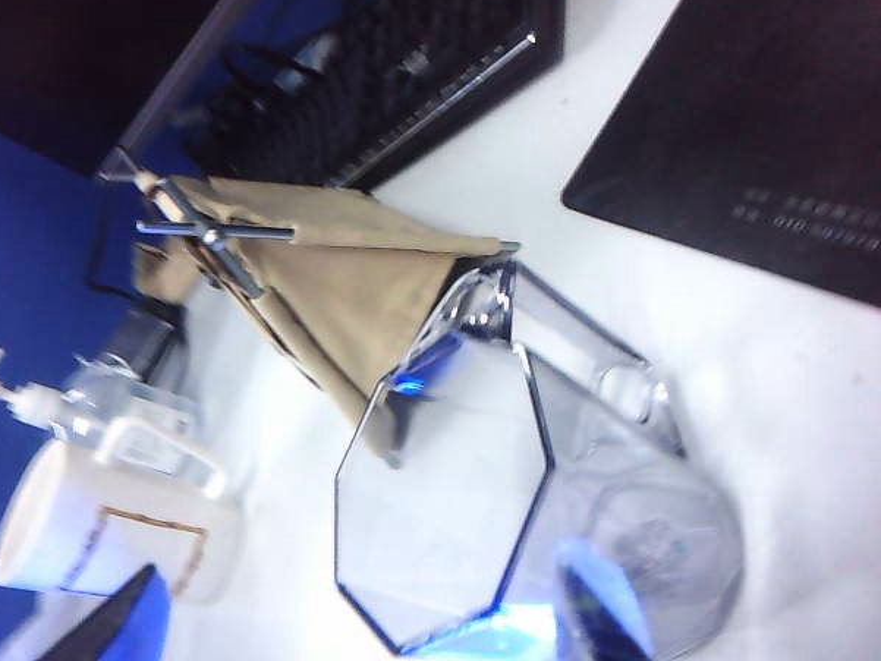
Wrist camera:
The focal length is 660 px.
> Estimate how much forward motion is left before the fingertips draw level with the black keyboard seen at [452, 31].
0.371 m.
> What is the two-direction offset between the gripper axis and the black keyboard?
0.020 m to the right, 0.012 m up.
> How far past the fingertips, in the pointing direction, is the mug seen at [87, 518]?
0.186 m.
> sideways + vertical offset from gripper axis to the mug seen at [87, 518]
0.177 m to the left, 0.208 m down.
